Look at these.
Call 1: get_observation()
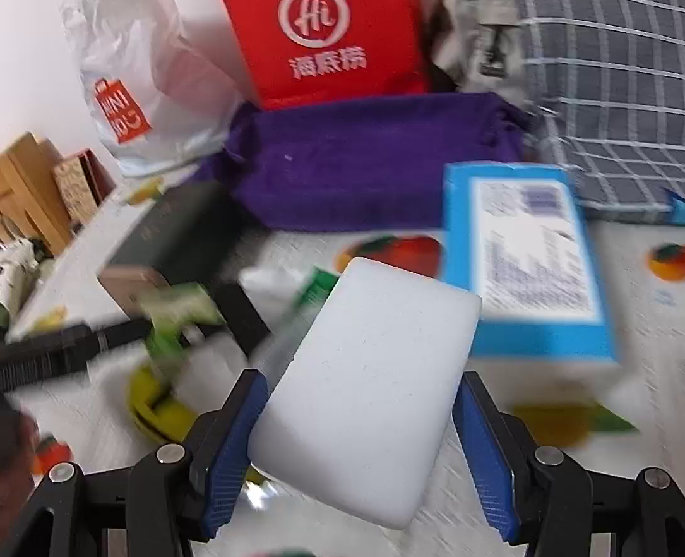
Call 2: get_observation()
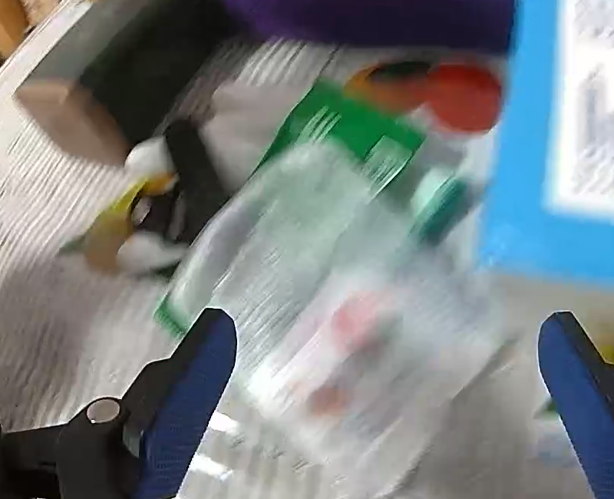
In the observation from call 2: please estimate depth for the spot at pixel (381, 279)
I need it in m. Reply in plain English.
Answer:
Looks like 0.174 meters.
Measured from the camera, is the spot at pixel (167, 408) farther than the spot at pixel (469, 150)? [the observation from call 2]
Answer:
no
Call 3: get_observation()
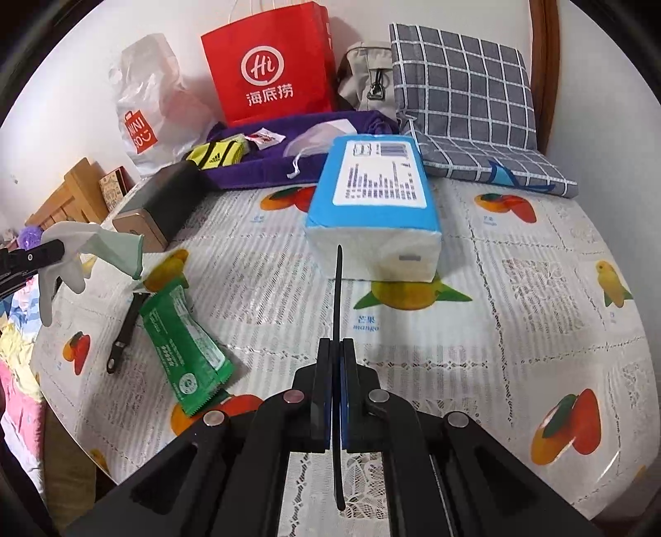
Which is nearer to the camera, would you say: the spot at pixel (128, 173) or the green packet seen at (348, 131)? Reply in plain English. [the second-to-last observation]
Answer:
The green packet seen at (348, 131), by the look of it.
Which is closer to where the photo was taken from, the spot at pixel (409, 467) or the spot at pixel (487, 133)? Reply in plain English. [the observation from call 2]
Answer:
The spot at pixel (409, 467) is closest.
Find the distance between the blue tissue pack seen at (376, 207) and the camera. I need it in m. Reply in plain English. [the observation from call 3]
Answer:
About 0.161 meters.
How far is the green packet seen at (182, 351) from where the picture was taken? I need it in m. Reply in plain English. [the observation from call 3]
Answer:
0.169 meters from the camera.
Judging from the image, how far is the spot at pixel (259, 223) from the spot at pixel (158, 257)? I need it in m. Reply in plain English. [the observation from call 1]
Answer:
Somewhere around 0.110 meters.
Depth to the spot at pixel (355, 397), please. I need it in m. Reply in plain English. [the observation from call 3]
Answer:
Approximately 0.077 meters.
